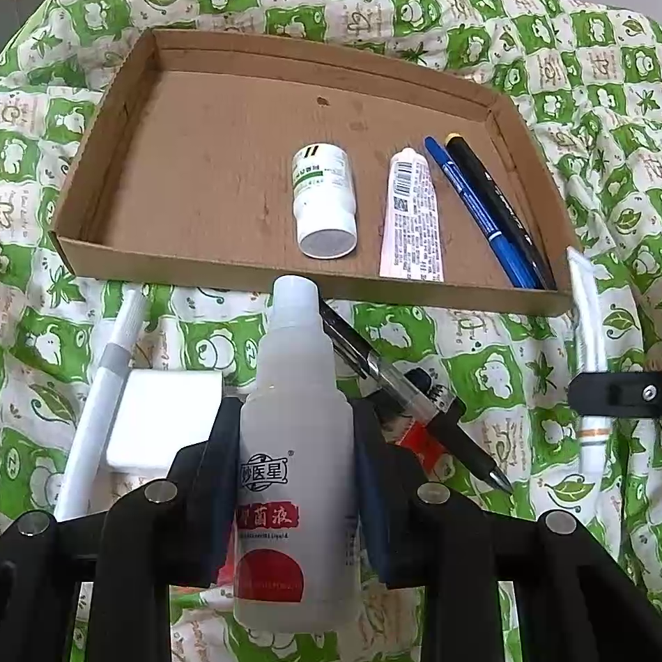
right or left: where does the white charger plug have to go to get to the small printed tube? right
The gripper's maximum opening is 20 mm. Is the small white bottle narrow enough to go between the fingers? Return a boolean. false
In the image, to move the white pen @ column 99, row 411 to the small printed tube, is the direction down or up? up
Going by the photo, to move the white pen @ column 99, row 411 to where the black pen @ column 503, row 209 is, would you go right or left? right
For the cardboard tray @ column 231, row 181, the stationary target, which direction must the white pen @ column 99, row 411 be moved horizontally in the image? right
